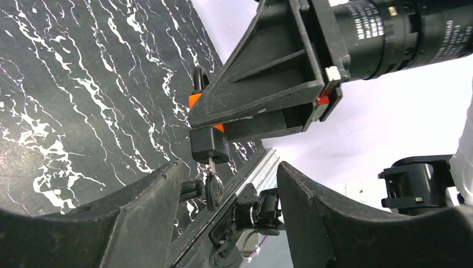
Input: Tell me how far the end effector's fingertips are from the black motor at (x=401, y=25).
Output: About 143 millimeters.
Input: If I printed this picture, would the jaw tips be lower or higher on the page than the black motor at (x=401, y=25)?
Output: Lower.
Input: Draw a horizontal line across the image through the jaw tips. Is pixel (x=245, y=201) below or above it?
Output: Below.
